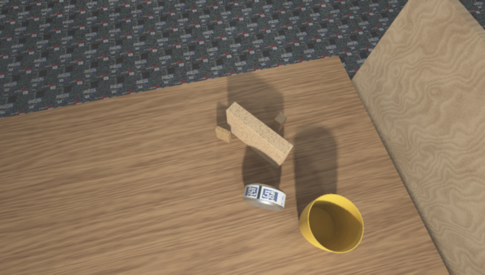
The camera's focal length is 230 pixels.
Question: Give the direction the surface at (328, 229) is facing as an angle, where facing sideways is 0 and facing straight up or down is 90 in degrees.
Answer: 90 deg

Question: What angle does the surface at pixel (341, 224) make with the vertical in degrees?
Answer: 8 deg

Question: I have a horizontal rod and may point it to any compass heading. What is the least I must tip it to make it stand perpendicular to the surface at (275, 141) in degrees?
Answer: 90 deg

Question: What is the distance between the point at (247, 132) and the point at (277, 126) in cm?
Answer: 9 cm

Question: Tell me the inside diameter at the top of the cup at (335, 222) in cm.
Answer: 9 cm

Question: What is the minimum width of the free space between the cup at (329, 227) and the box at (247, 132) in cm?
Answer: 10 cm

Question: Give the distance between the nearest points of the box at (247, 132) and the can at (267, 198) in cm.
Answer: 6 cm

